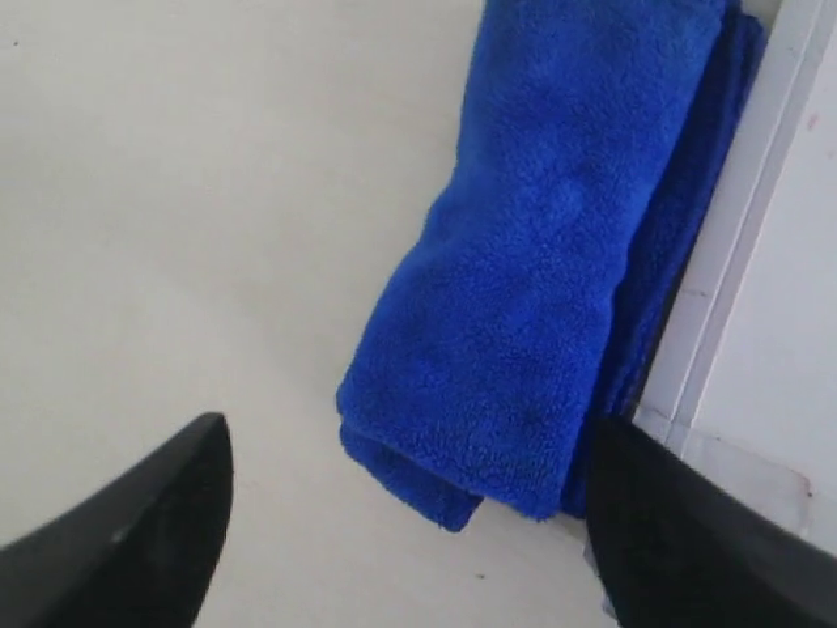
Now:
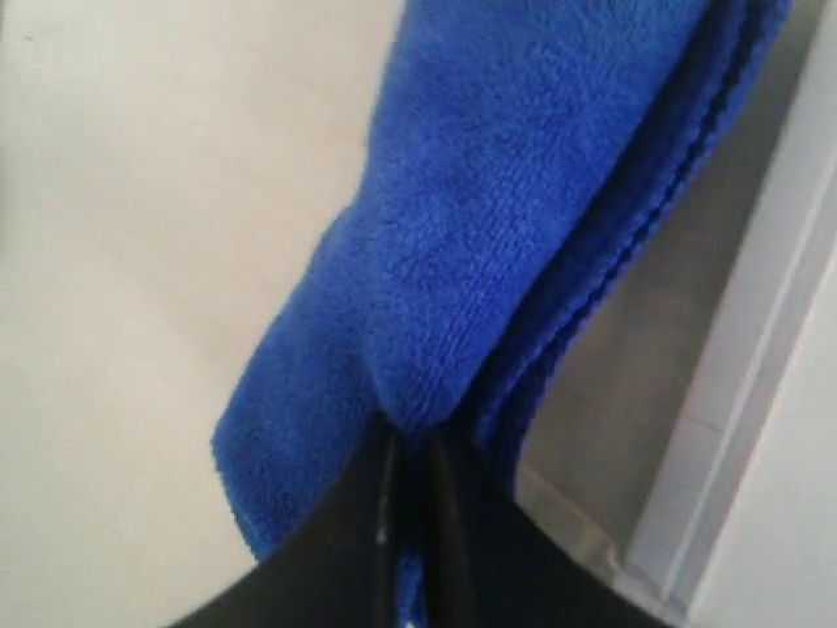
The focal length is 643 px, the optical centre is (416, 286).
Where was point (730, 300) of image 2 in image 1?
[712, 201]
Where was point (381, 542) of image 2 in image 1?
on the gripper
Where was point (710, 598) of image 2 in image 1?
[708, 412]
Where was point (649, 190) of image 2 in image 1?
moved
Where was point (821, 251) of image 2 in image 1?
[773, 162]
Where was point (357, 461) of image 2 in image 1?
on the gripper
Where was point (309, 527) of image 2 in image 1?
on the gripper
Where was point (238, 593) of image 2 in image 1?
on the gripper
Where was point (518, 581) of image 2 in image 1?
on the gripper
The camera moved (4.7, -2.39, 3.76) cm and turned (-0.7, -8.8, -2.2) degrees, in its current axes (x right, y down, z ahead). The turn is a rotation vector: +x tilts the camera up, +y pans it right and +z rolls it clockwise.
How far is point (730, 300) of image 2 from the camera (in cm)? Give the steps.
Same point in image 1: (712, 201)
Lens distortion: small
Without the rotation = (712, 201) rotated by (0.7, 8.8, 2.2) degrees = (846, 199)
Shift in x = 846 - 730 = 116 px
Pixels from centre = 846 - 416 = 430 px
Depth = (focal length * move right - pixels from centre * move ahead) / shift = (643 * 4.7 - 430 * 3.76) / 116 = (3022.1 - 1616.8) / 116 = 1405.3 / 116 = 12.1 cm
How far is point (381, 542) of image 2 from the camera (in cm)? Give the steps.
Same point in image 1: it moves with the camera, so can't triangulate
Depth ~ 7.7 cm
